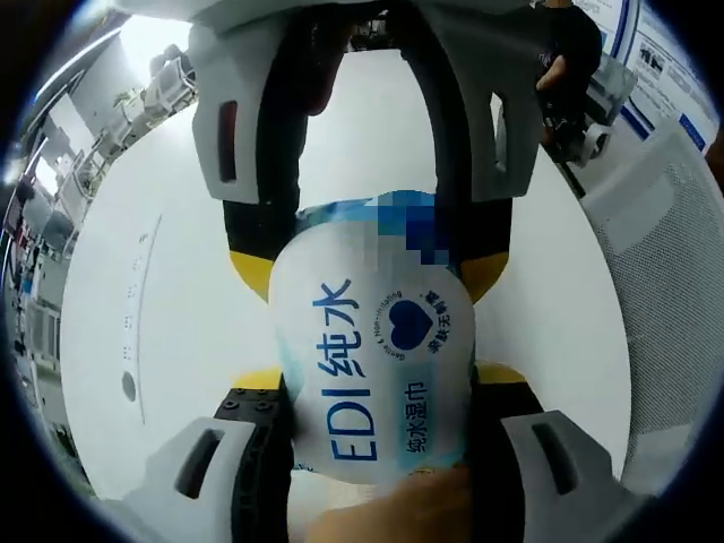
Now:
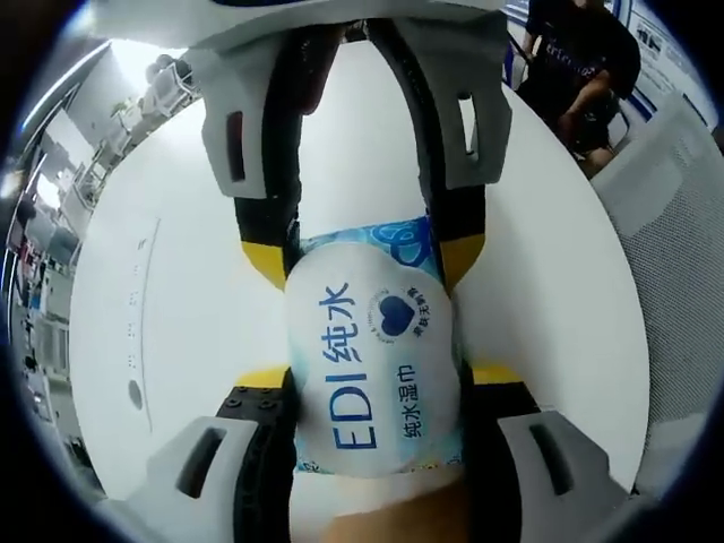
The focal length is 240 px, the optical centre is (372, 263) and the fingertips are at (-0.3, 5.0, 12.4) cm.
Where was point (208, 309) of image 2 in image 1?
[204, 312]
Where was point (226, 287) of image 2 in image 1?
[222, 292]
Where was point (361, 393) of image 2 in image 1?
[363, 409]
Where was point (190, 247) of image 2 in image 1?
[186, 248]
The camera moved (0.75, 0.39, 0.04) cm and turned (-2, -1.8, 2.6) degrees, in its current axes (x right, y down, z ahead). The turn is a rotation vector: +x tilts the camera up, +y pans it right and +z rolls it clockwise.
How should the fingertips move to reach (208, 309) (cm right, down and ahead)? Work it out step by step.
Match in image 1: (204, 312)
Lens distortion: noticeable, but triangulation still works here
Without the rotation = (204, 312) rotated by (2, 1.8, -2.6) degrees = (218, 310)
Disparity in x = 218 - 208 = 10 px
Pixels from centre = 218 - 372 = -154 px
Depth = (focal length * move right - pixels from centre * move ahead) / disparity = (240 * 0.75 - (-154) * 0.04) / 10 = (180 - (-6.16)) / 10 = 186.16 / 10 = 18.6 cm
Right of the camera: about -15.6 cm
Down from the camera: about 4.4 cm
Offset = (right, down, depth) - fingertips = (-15.6, 4.4, 18.6) - (-0.3, 5.0, 12.4) = (-15.3, -0.6, 6.2) cm
Would the fingertips close on that exact spot? no
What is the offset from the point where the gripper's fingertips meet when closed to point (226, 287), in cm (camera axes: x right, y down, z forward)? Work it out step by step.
Match in image 1: (222, 292)
Lens distortion: too large to triangulate
Depth: about 18.2 cm
Right of the camera: about -12.8 cm
Down from the camera: about 2.2 cm
Offset = (right, down, depth) - fingertips = (-12.8, 2.2, 18.2) - (-0.3, 5.0, 12.4) = (-12.5, -2.8, 5.8) cm
Would the fingertips close on that exact spot? no
